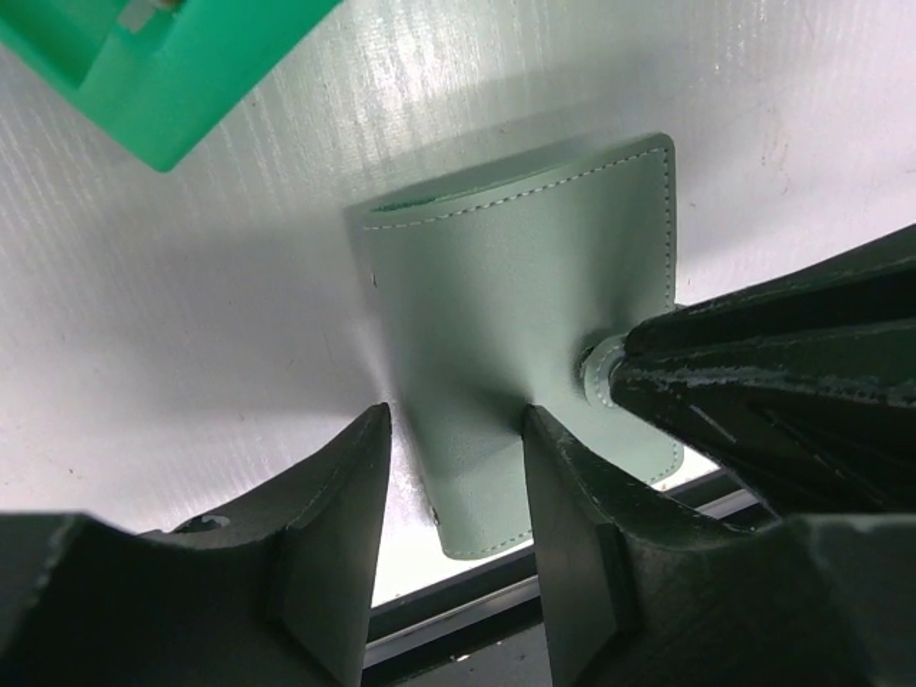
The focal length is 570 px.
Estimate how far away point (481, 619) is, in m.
0.213
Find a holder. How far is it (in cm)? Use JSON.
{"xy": [523, 301], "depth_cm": 14.2}
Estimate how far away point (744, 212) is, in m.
0.162
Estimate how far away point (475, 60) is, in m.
0.124
